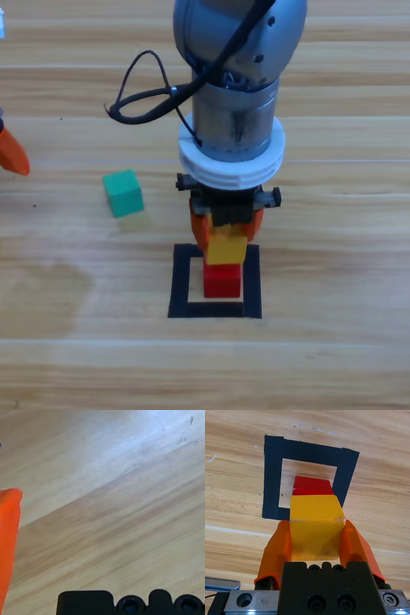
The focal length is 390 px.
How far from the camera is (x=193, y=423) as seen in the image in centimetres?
23.1

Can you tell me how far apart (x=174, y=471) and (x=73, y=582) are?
0.101 meters

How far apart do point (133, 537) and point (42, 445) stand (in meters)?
0.086

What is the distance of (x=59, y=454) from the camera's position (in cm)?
22.7

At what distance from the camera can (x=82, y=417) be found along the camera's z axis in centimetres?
22.0

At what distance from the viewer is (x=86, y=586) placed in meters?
0.269

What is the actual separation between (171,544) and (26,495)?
0.103 metres

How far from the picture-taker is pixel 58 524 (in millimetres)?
247

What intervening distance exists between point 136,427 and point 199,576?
0.399 feet

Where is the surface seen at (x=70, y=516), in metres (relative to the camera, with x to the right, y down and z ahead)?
(-0.020, 0.002, 0.245)

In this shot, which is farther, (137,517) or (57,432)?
(137,517)

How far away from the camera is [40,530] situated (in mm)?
246

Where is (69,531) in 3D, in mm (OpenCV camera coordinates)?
(-21, 12, 250)

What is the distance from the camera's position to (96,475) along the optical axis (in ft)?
0.775

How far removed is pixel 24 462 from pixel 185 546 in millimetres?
123

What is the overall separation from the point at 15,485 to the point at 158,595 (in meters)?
0.162

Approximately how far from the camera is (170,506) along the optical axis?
0.253 metres

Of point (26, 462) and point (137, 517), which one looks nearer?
point (26, 462)

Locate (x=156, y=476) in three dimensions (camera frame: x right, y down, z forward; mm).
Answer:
(34, -23, 242)

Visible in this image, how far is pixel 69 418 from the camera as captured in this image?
0.219m
